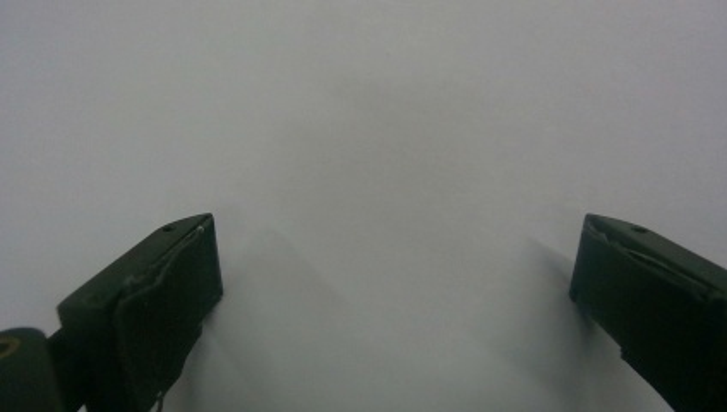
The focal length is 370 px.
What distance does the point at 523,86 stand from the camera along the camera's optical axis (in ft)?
0.454

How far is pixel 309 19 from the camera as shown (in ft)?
0.497

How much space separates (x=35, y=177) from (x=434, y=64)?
0.145m

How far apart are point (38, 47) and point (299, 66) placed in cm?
10.5

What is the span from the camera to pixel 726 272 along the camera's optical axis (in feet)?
0.216

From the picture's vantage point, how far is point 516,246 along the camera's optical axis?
0.118m

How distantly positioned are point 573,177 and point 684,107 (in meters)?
0.054

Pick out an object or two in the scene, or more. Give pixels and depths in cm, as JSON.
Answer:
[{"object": "pale mat", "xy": [369, 129], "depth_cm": 13.2}]

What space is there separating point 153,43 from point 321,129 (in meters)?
0.078

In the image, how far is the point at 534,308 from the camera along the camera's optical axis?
0.111m

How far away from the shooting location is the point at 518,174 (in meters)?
0.125

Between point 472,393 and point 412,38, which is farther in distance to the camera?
point 412,38

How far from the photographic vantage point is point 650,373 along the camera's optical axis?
0.069 metres

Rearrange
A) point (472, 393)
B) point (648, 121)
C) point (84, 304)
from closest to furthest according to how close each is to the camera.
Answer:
point (84, 304) → point (472, 393) → point (648, 121)

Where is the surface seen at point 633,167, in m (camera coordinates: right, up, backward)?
(0.092, 0.013, -0.126)

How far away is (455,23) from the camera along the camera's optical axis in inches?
5.92

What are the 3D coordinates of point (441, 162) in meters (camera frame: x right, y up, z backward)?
(0.027, 0.015, -0.128)
